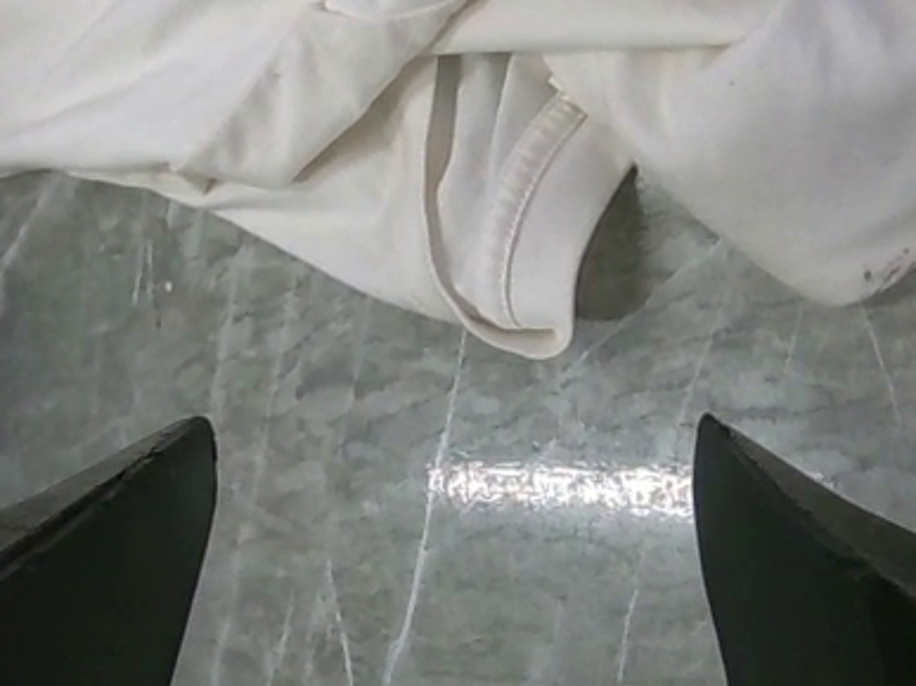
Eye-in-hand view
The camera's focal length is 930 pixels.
The cloth at (386, 34) - right of the hand or not? Return JSON.
Answer: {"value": false}
How far does the arm still need to advance before the fingertips are even with the cloth at (386, 34) in centimetres? Return JSON.
Answer: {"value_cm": 14.5}
